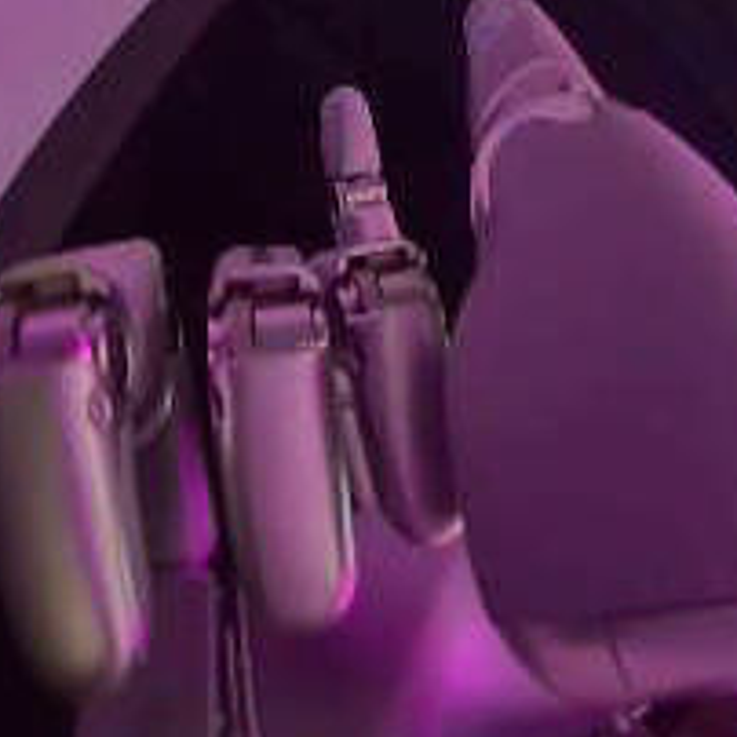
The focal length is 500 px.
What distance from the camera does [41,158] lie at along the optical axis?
0.741 ft

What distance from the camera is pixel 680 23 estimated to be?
818 millimetres

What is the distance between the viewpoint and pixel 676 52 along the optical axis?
2.625 feet

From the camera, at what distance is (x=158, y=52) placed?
27.7 cm

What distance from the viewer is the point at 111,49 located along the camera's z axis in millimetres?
229

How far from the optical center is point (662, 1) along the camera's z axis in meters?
0.815

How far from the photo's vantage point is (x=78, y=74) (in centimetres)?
20.9

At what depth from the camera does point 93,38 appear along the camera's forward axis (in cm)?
20.2
